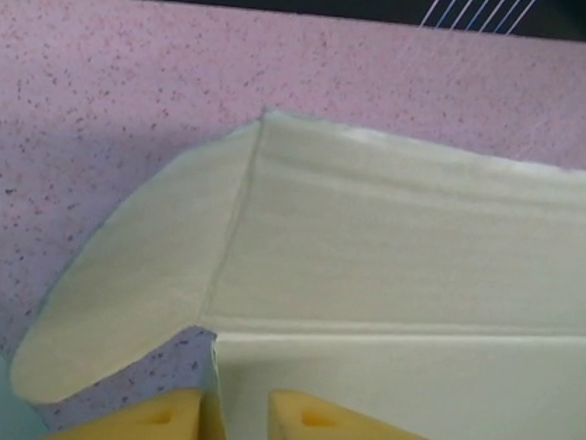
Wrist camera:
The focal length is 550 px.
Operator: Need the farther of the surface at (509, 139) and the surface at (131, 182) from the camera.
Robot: the surface at (509, 139)
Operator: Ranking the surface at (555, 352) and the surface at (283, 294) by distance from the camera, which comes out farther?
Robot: the surface at (555, 352)
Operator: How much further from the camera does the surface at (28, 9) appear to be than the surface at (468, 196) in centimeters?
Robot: 24.9 cm
